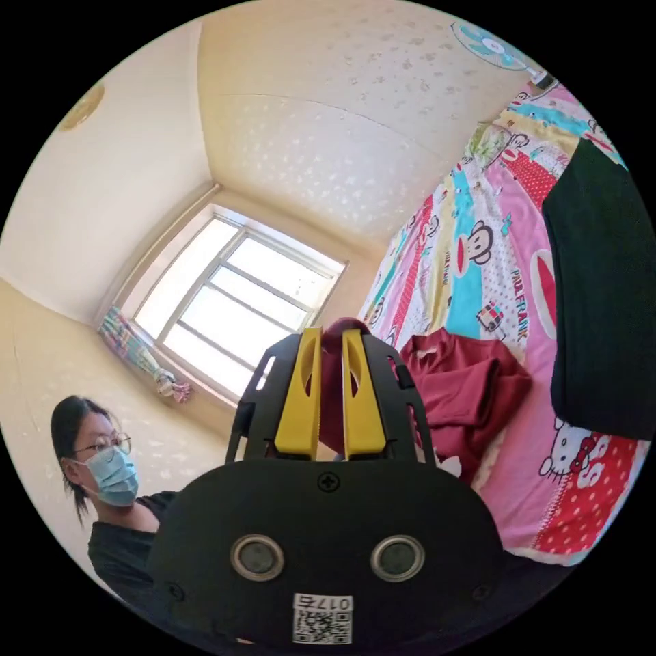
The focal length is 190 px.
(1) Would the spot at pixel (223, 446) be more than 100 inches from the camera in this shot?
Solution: no
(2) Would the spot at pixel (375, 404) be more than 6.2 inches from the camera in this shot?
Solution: no
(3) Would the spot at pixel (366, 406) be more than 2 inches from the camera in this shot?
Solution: yes
